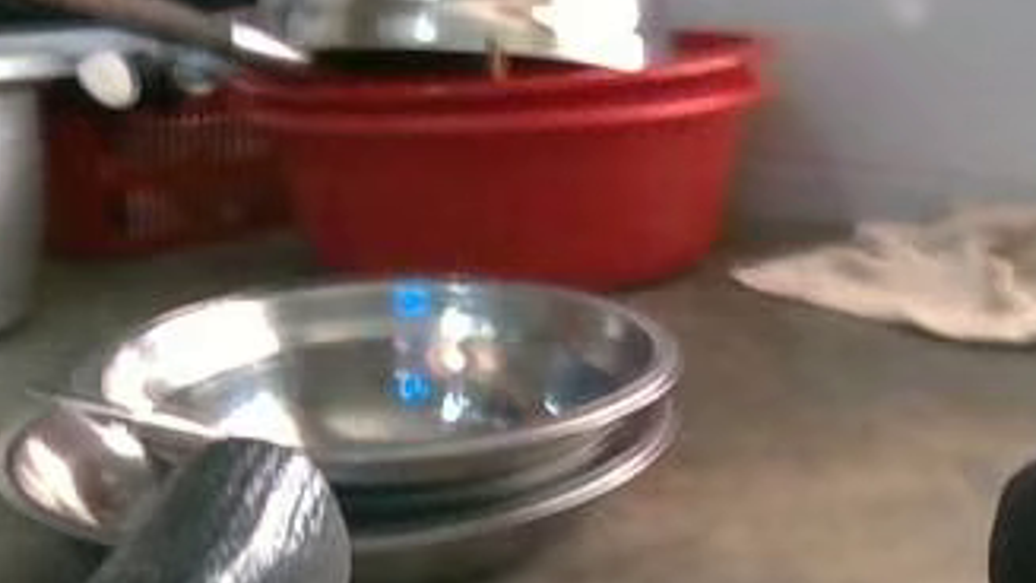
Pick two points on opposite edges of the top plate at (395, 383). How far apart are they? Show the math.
Actual span ~ 17.0 cm
Opposite edges: (74, 383), (673, 383)
Apparent span = 673 - 74 = 599 px
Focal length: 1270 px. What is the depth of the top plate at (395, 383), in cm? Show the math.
Depth = focal length * actual span / apparent span = 1270 * 17.0 / 599 = 36.0 cm
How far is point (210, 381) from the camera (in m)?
0.38
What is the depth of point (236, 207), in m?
0.79
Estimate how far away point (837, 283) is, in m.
0.62
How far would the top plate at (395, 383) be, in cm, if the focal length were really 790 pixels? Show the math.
Depth = focal length * actual span / apparent span = 790 * 17.0 / 599 = 22.4 cm
